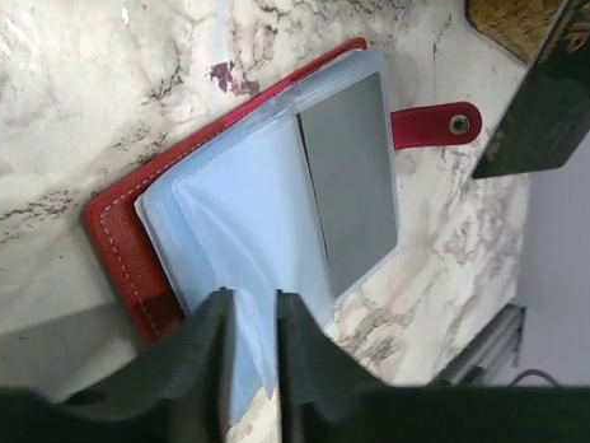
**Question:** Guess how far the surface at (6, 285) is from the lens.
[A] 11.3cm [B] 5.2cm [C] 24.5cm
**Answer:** [A]

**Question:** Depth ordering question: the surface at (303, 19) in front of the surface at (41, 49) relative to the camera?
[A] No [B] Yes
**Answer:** [A]

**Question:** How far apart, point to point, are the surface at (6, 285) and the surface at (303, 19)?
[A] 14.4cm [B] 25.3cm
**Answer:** [A]

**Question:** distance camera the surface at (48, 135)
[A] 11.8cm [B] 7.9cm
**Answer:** [A]

